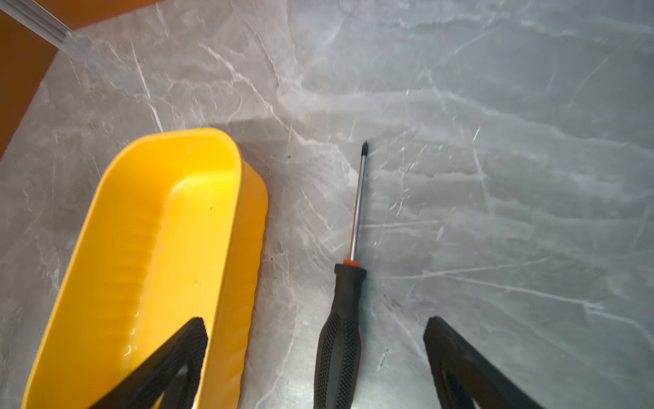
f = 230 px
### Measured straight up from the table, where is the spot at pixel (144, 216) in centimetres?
2.4 cm.

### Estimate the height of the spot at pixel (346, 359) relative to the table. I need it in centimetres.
2.5 cm.

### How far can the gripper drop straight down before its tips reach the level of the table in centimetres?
9.4 cm.

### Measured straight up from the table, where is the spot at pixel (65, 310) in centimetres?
6.2 cm.

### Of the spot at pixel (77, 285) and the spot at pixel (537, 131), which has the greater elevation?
The spot at pixel (77, 285).

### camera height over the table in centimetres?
19.4 cm.

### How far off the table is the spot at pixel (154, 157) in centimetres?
4.8 cm.

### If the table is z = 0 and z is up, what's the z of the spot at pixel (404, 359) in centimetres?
0.0 cm.

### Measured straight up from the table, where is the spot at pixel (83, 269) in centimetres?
5.9 cm.

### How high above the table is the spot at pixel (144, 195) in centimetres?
3.0 cm.

